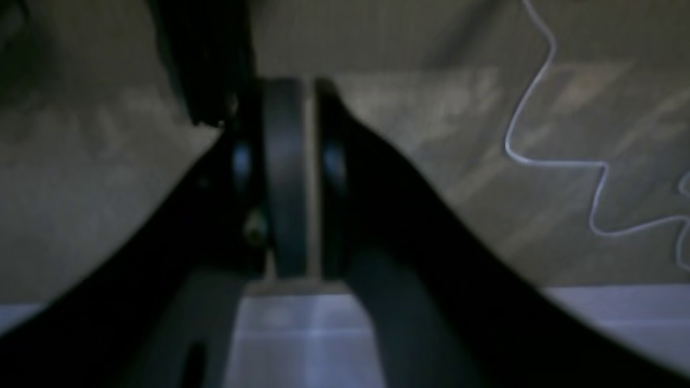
Of the two, the spot at pixel (484, 202) and the spot at pixel (648, 32), the farther is the spot at pixel (484, 202).
The camera sees the spot at pixel (663, 232) at a depth of 116.7 centimeters.
The camera sees the spot at pixel (61, 85) at a depth of 72.8 centimeters.
Seen from the camera, the spot at pixel (2, 238) lies further off than the spot at pixel (206, 58) by about 31.4 centimeters.
In the real scene, the spot at pixel (484, 202) and the spot at pixel (648, 32) are separated by 42.6 centimeters, point to point.
